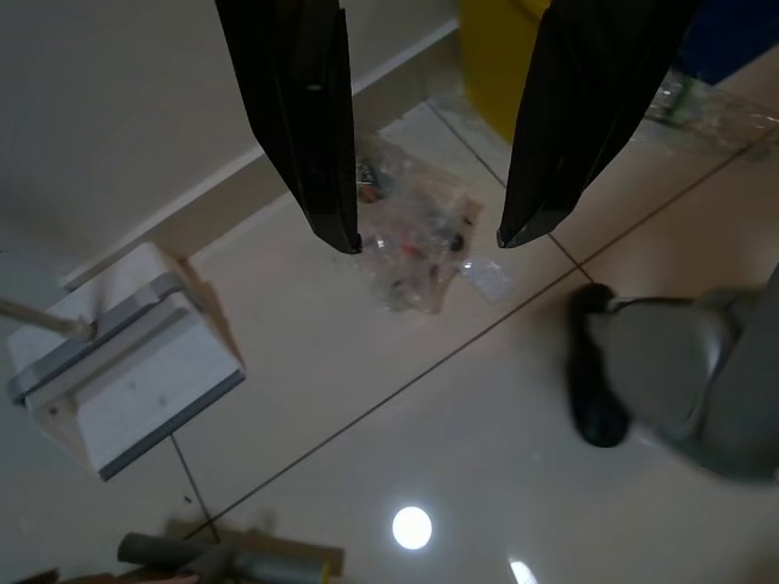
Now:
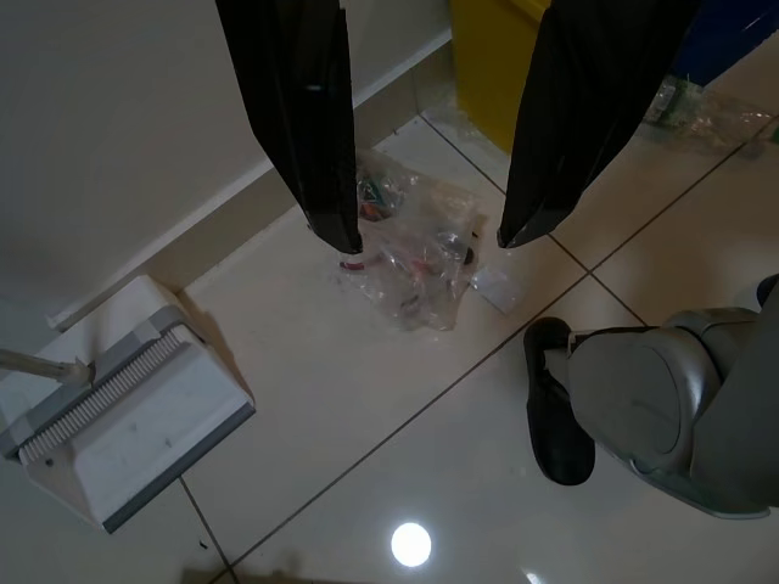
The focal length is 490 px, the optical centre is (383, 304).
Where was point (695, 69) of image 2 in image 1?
[705, 67]
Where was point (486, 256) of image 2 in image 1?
[478, 244]
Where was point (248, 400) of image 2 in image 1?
[239, 367]
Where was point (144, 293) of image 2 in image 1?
[147, 259]
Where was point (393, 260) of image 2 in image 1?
[382, 244]
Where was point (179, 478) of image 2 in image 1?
[170, 436]
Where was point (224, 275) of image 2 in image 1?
[226, 248]
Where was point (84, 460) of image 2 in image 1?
[86, 412]
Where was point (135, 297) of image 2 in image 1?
[139, 262]
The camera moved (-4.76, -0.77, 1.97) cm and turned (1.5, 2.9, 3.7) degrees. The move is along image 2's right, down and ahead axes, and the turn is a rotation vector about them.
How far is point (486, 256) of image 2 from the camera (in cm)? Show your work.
In image 1: (478, 244)
Lens distortion: small
With the camera's turn undone = (478, 244) rotated by (-1.5, -2.9, -3.7) degrees = (449, 252)
Parallax in x = 449 - 486 = -37 px
Pixels from centre = 449 - 383 = 66 px
Depth = (focal length × move right - pixels from centre × move ahead) / parallax = (490 × (-4.76) - 66 × 1.97) / (-37) = (-2332.4 - 130.02) / (-37) = -2462.42 / (-37) = 66.6 cm
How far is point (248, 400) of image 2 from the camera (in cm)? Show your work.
In image 1: (239, 367)
Lens distortion: small
With the camera's turn undone = (239, 367) rotated by (-1.5, -2.9, -3.7) degrees = (216, 391)
Parallax in x = 216 - 248 = -32 px
Pixels from centre = 216 - 383 = -167 px
Depth = (focal length × move right - pixels from centre × move ahead) / parallax = (490 × (-4.76) - (-167) × 1.97) / (-32) = (-2332.4 - (-328.99)) / (-32) = -2003.41 / (-32) = 62.6 cm
